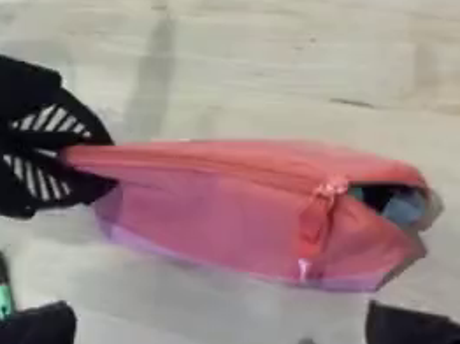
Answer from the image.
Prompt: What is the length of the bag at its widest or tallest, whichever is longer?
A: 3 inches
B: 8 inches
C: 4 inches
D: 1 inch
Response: B

